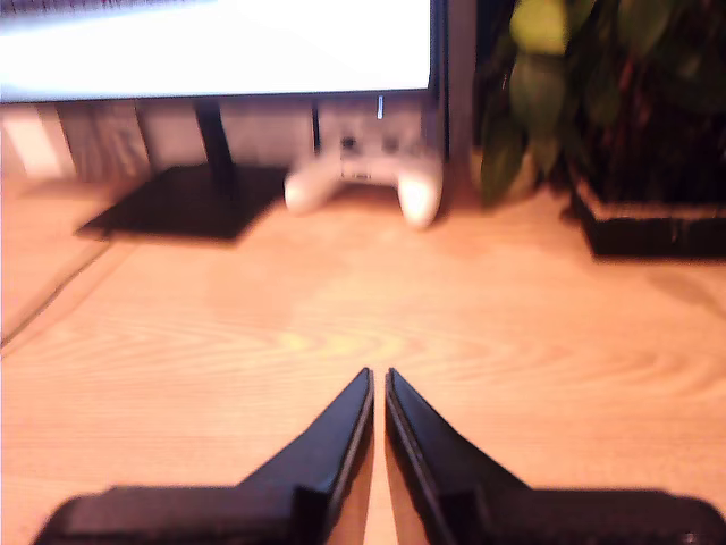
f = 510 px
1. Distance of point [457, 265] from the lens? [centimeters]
40.5
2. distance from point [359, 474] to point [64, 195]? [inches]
25.6
